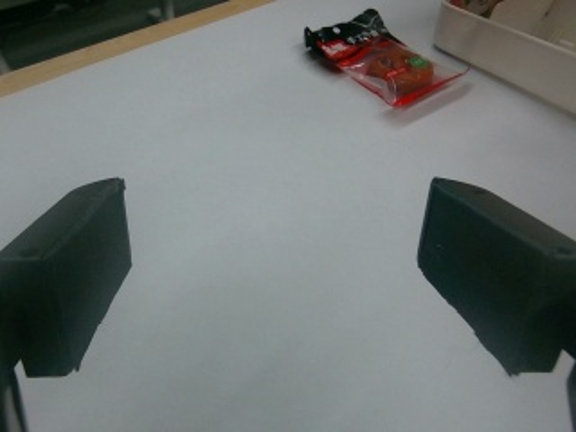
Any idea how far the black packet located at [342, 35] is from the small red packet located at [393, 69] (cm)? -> 9.2
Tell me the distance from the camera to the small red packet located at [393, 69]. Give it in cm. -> 38.4
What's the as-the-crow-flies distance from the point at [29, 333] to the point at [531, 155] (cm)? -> 38.9
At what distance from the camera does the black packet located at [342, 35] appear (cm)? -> 44.1
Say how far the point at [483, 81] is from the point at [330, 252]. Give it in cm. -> 28.8
